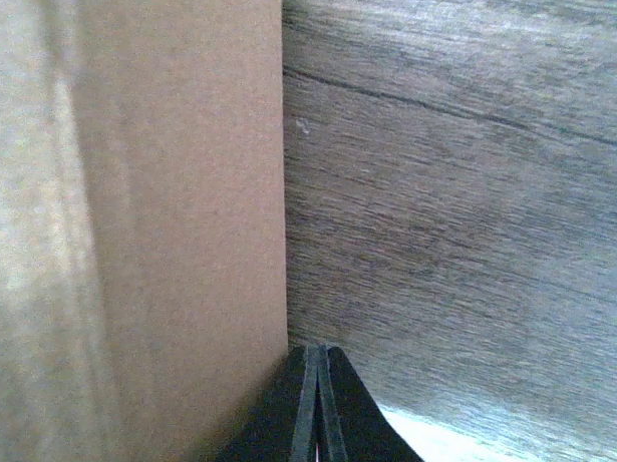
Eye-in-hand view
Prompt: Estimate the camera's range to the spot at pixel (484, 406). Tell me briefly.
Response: The camera is 9.6 cm from the spot at pixel (484, 406).

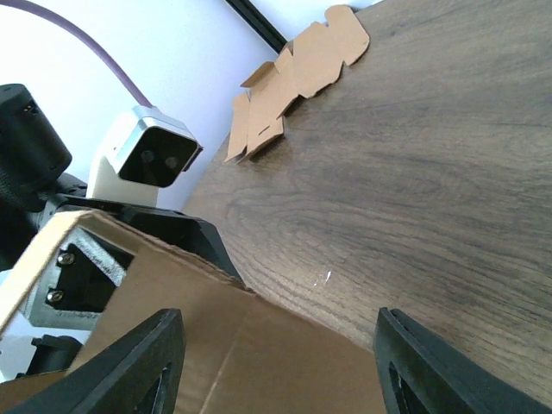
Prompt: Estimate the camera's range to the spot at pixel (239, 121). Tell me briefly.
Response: The camera is 74.4 cm from the spot at pixel (239, 121).

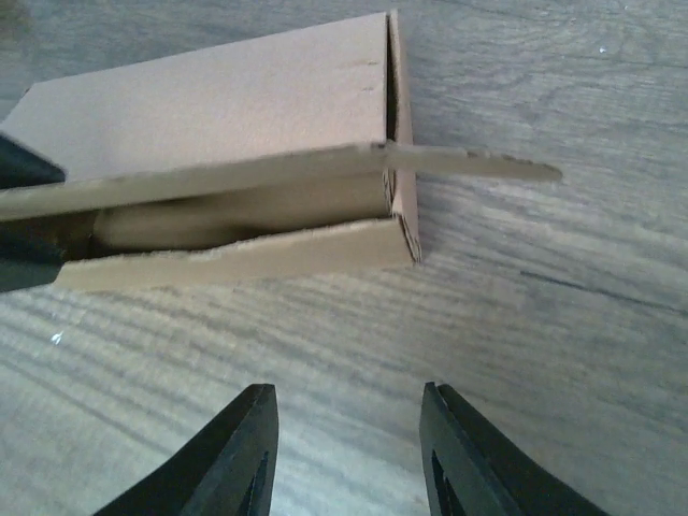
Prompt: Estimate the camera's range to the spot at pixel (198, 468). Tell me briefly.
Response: The camera is 5.8 cm from the spot at pixel (198, 468).

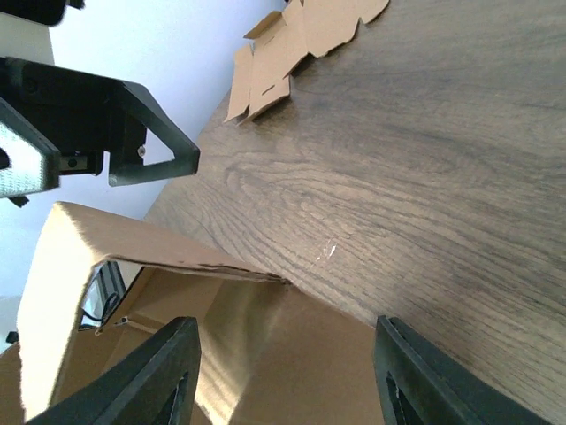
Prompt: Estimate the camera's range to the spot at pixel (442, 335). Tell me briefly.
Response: The camera is 23.8 cm from the spot at pixel (442, 335).

